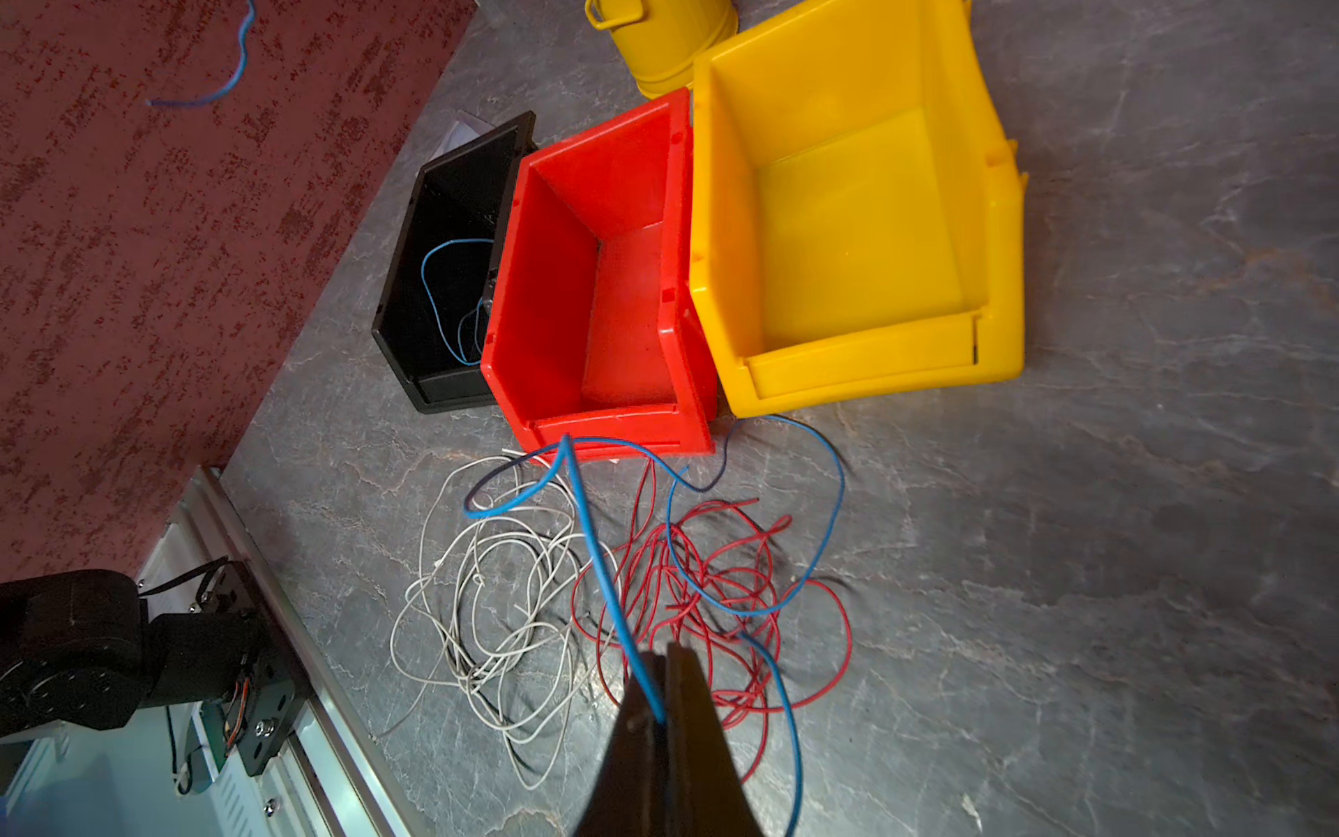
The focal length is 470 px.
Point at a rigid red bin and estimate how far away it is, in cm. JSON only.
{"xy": [597, 358], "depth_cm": 32.6}
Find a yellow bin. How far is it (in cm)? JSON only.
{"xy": [858, 268], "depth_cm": 25.7}
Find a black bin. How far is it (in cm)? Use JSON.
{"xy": [467, 181], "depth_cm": 37.8}
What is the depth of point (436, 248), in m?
0.370
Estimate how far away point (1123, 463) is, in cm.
18.3
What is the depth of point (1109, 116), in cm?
22.3
